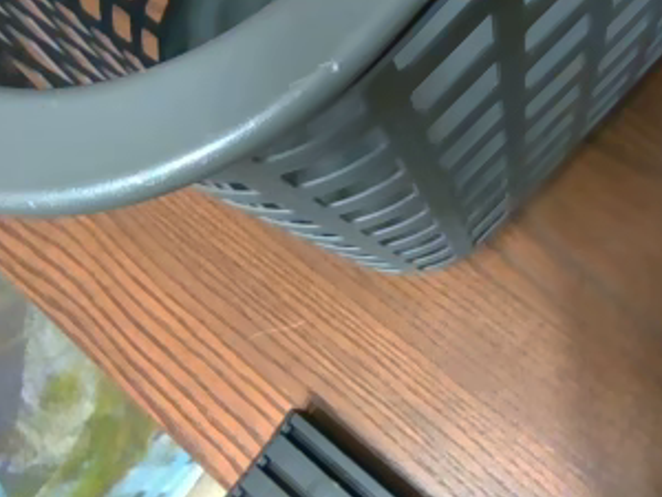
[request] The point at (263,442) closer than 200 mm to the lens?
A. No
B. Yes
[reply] A.
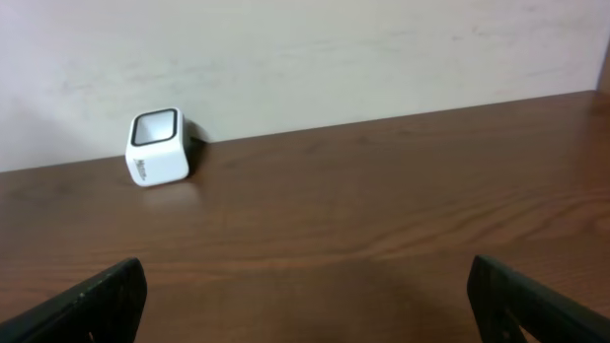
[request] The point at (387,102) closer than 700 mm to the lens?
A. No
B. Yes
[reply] B.
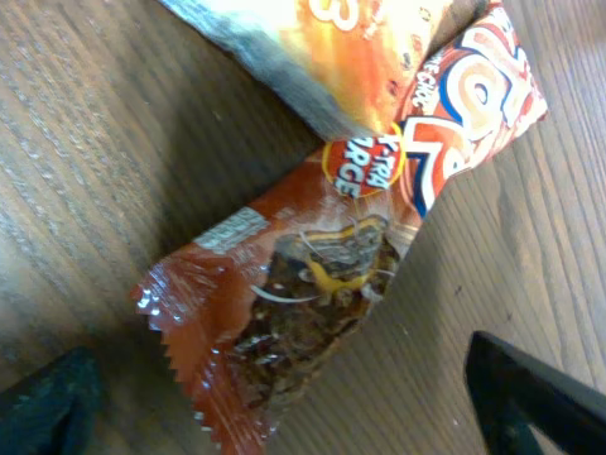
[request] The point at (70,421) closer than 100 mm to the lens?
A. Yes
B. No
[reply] A.
